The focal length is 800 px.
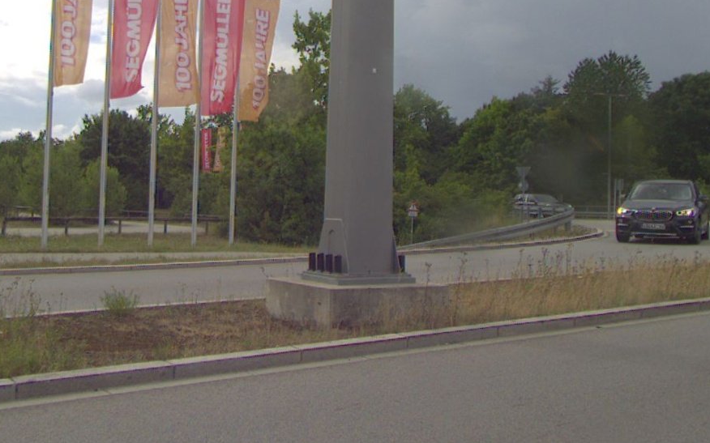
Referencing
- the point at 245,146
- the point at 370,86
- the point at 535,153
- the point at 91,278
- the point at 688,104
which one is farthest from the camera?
the point at 688,104

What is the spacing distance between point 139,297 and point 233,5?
57.3 ft

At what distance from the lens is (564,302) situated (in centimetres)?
880

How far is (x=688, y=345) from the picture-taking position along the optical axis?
7461 millimetres

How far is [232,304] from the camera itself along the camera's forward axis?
803cm

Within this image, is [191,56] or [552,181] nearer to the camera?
[191,56]

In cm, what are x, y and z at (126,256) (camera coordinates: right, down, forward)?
(-391, 60, 1333)

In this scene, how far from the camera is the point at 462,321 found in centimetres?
743

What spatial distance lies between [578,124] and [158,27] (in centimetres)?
6383

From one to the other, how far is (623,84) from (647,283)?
76.7 meters

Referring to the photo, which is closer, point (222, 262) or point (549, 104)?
point (222, 262)

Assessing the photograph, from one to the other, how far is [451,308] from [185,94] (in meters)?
15.6

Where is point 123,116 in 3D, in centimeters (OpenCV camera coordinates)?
(-2117, -926, 7074)

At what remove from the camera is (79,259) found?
1223 cm

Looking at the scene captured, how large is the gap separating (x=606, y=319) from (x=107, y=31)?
16014mm

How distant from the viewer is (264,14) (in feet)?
83.8

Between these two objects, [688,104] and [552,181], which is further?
[688,104]

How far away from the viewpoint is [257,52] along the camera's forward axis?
84.5ft

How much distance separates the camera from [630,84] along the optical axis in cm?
8240

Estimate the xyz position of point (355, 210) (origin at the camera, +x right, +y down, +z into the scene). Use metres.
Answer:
(-0.02, -0.11, 7.89)

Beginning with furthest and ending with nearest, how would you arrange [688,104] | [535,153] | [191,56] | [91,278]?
[688,104] > [535,153] > [191,56] > [91,278]

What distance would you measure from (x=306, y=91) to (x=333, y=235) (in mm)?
25697

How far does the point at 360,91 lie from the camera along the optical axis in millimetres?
7894
